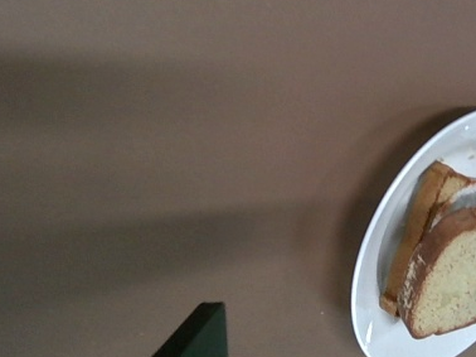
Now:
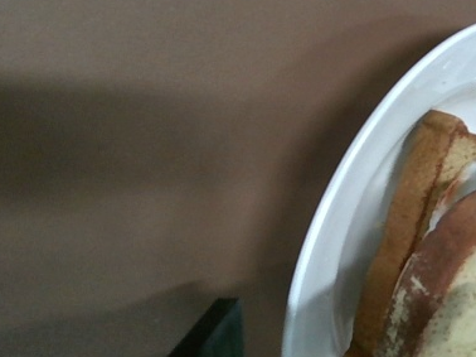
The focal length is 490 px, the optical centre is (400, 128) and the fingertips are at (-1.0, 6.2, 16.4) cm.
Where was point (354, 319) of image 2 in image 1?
[388, 276]
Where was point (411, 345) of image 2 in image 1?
[416, 289]
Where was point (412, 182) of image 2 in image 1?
[422, 202]
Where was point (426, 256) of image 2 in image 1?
[425, 245]
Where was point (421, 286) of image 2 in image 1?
[422, 260]
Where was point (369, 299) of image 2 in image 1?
[396, 266]
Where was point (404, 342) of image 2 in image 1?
[413, 288]
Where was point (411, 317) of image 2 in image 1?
[416, 275]
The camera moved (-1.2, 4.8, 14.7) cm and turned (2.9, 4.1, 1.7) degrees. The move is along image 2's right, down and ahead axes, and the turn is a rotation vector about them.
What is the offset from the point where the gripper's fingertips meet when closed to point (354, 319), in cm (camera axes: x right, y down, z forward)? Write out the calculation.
In image 1: (388, 276)
Lens distortion: small, but there's too little parallax to triangulate reliably
Depth by eye ≈ 18.8 cm
Right of the camera = (x − centre x) × depth ÷ focal length = (354 − 400) × 18.8 ÷ 490 = -1.8 cm
Down from the camera = (y − centre y) × depth ÷ focal length = (319 − 128) × 18.8 ÷ 490 = 7.3 cm
Offset = (right, down, depth) − fingertips = (-1.8, 7.3, 18.8) − (-1.0, 6.2, 16.4) = (-0.8, 1.1, 2.4) cm
Between the fingers? no
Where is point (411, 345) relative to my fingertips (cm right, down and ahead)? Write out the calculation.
In image 1: (416, 289)
Lens distortion: small
Without the rotation = (416, 289) rotated by (-2.9, -4.1, -1.7) degrees = (386, 317)
Disparity in y = 317 − 345 = -28 px
Pixels from centre = 317 − 128 = 189 px
Depth = (focal length × move down − pixels from centre × move ahead) ÷ disparity = (490 × 4.8 − 189 × 14.7) ÷ (-28) = (2352 − 2778.3) ÷ (-28) = -426.3 ÷ (-28) = 15.2 cm
Right of the camera = (x − centre x) × depth ÷ focal length = (411 − 400) × 15.2 ÷ 490 = 0.3 cm
Down from the camera = (y − centre y) × depth ÷ focal length = (345 − 128) × 15.2 ÷ 490 = 6.7 cm
Offset = (right, down, depth) − fingertips = (0.3, 6.7, 15.2) − (-1.0, 6.2, 16.4) = (1.3, 0.5, -1.2) cm
Between the fingers? yes
